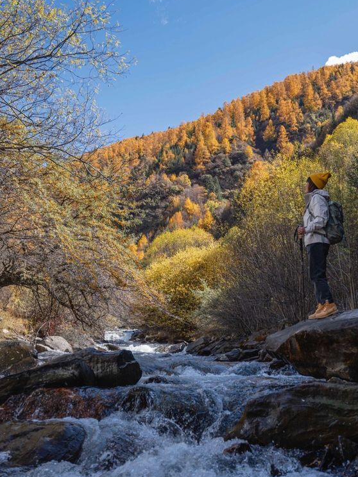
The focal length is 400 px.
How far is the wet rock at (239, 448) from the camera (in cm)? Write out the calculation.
Endpoints: (223, 451), (250, 446)
Physical span ≈ 29.1 cm
Span in pixels = sqrt((250 - 223)^2 + (451 - 446)^2) = 27 px
Distance from the camera = focal length * physical span / span in pixels = 400 * 29.1 / 27 = 431.1 cm
